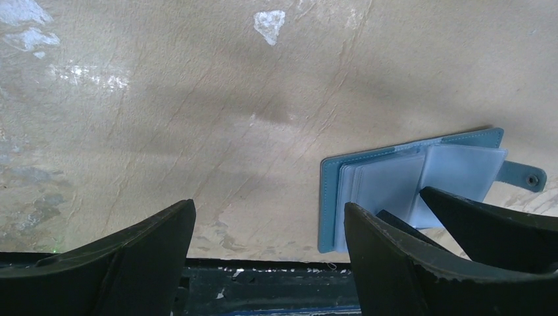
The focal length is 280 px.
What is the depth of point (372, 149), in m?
0.21
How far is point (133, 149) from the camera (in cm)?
16.4
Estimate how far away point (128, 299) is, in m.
0.08
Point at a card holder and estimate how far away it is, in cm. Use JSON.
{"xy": [376, 178], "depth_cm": 21.4}
